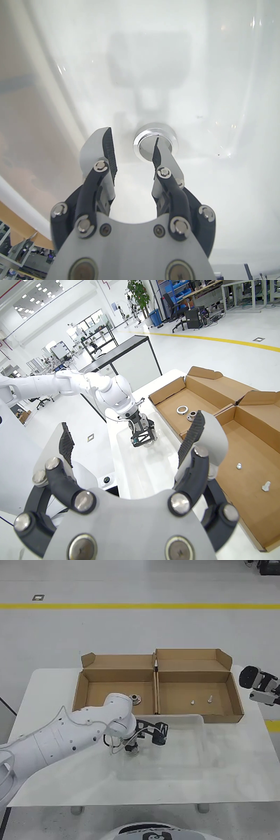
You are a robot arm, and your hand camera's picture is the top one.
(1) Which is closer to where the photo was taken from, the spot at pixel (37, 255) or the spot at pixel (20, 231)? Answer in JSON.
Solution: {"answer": "spot at pixel (20, 231)"}
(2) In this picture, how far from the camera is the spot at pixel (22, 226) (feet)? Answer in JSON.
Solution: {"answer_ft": 0.9}
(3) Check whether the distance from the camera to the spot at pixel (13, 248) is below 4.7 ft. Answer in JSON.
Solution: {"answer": false}
